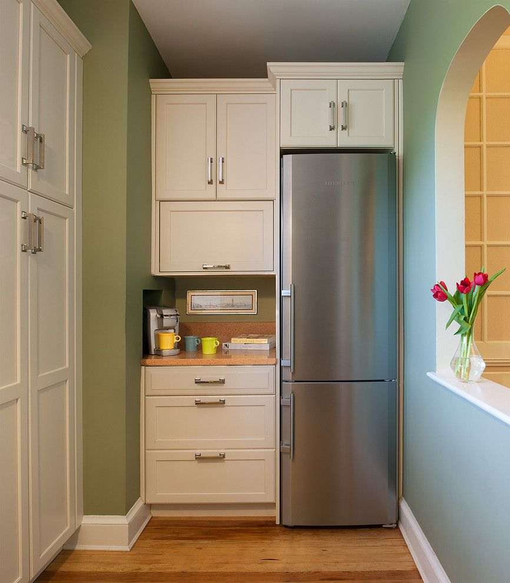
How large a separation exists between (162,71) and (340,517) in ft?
9.42

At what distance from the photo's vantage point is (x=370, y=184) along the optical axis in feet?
8.00

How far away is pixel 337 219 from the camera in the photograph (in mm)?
2436

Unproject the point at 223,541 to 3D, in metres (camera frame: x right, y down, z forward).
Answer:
(-0.16, 1.28, 2.39)

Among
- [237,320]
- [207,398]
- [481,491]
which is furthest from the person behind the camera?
[237,320]

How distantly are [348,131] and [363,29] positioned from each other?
0.62m

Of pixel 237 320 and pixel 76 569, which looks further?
pixel 237 320

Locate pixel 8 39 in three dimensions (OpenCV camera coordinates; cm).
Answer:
(-89, -91, 167)

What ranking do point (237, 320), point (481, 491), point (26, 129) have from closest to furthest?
point (481, 491)
point (26, 129)
point (237, 320)

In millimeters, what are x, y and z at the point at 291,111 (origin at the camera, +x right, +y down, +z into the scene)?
(205, -1000, 2588)

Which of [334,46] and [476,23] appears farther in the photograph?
[334,46]

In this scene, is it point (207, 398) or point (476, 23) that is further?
point (207, 398)

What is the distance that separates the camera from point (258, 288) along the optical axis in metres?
3.23

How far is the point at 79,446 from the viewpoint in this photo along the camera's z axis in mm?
2271

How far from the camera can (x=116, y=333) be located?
2.31 metres

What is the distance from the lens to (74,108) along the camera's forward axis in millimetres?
2221

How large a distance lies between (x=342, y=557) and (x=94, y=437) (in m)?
1.34

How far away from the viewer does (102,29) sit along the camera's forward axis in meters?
2.32

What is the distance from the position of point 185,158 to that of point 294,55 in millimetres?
997

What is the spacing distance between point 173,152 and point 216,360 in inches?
49.1

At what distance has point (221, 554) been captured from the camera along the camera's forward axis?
2277 millimetres

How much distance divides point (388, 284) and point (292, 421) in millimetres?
886

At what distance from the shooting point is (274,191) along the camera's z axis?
276cm
